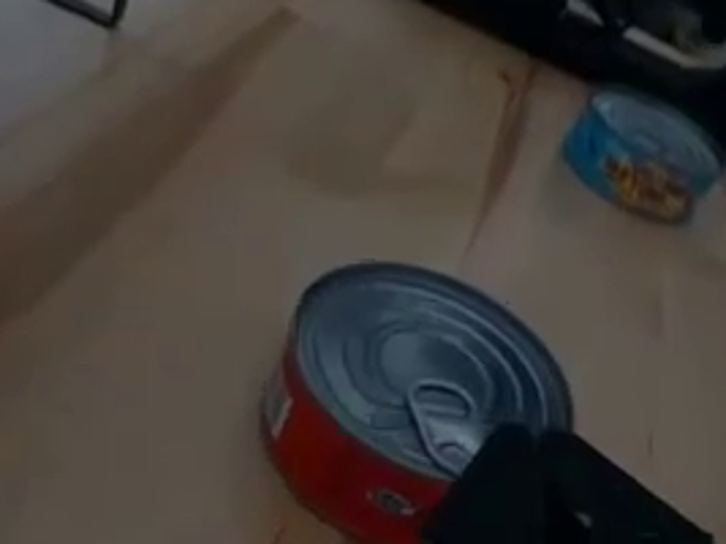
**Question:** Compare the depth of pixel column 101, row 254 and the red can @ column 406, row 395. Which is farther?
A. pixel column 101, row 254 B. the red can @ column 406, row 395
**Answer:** A

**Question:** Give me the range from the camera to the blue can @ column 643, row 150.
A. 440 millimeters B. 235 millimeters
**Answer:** A

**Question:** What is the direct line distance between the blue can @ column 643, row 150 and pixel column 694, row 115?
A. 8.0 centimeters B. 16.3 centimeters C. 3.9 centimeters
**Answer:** B

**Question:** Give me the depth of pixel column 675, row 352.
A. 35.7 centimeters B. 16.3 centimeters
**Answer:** A

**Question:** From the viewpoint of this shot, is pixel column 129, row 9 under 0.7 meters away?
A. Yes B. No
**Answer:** A

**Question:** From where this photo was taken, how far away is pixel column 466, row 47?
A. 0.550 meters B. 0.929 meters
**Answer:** A

